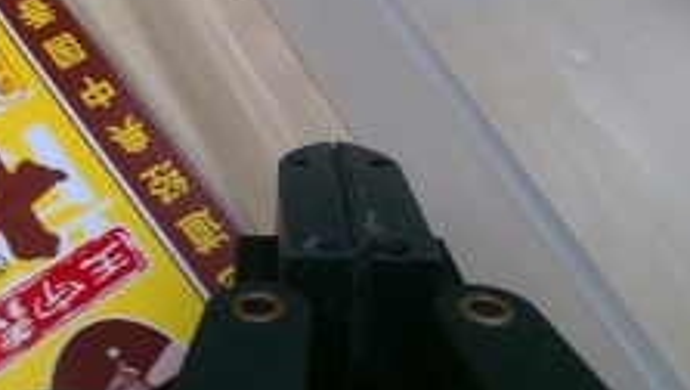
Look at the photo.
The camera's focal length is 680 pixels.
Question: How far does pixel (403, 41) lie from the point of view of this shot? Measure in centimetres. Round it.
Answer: 10 cm

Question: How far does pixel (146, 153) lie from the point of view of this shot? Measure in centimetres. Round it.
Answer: 11 cm

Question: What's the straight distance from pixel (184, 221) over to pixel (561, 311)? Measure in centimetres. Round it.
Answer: 6 cm

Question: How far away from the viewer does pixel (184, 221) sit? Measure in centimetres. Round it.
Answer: 11 cm

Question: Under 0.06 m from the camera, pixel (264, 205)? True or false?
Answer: false

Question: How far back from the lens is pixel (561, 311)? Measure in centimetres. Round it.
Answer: 10 cm

